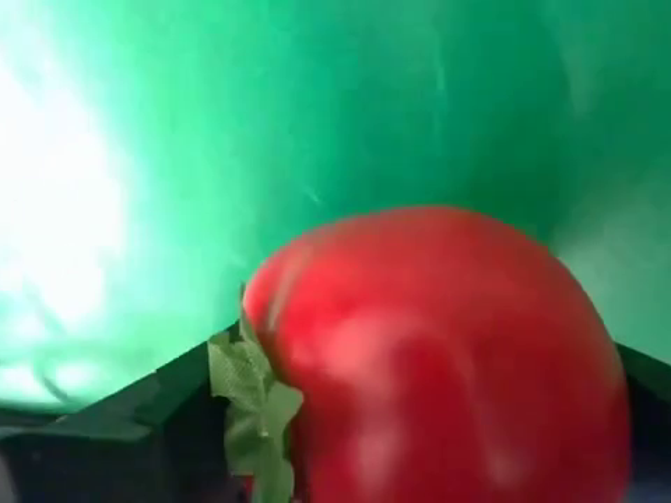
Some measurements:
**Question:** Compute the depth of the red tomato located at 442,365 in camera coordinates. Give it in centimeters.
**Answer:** Approx. 6 cm.

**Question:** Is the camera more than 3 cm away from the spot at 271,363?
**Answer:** Yes.

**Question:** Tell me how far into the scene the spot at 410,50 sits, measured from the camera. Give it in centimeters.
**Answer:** Approx. 10 cm.

